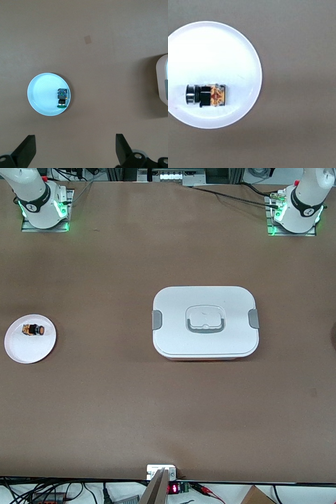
the switch seen at (205, 95) distance from lens = 21.4 in
pixel (298, 159) distance from lens = 23.4 in
pixel (200, 69) distance from lens = 22.1 in
pixel (231, 108) distance from lens = 22.5 in
pixel (302, 160) distance from lens = 23.4 in
pixel (227, 69) distance from lens = 22.1 in
